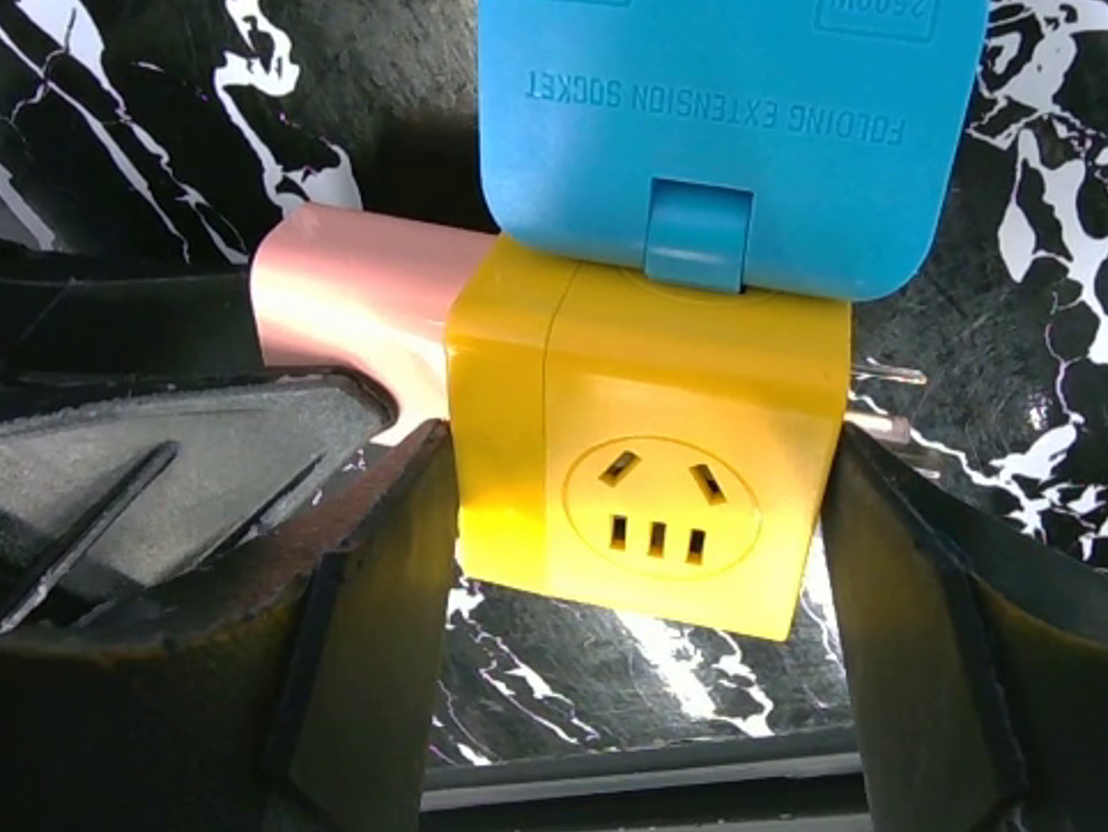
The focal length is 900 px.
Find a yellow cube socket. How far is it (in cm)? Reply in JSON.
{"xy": [647, 428], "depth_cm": 13.1}
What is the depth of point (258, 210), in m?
0.196
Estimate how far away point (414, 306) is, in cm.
15.2
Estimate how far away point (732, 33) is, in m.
0.111
